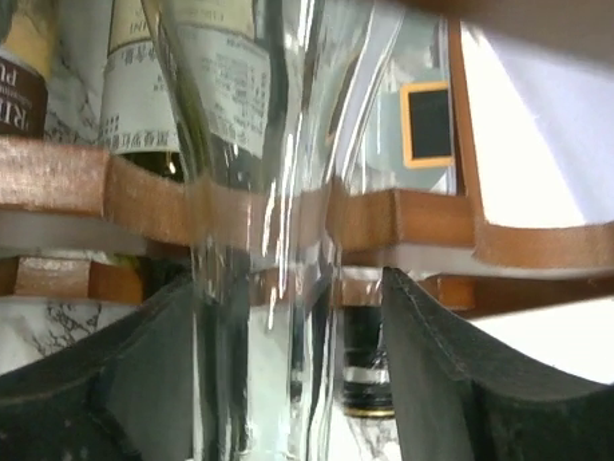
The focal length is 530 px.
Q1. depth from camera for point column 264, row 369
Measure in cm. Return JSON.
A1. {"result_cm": 11.9}

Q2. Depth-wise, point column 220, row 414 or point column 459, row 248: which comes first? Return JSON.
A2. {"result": "point column 220, row 414"}

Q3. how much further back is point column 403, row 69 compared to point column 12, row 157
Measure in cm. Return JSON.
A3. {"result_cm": 14.8}

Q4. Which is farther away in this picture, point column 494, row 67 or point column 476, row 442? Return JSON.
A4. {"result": "point column 494, row 67"}

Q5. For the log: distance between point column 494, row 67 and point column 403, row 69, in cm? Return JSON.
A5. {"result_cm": 18.1}

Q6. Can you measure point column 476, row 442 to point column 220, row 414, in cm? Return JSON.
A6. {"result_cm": 6.9}

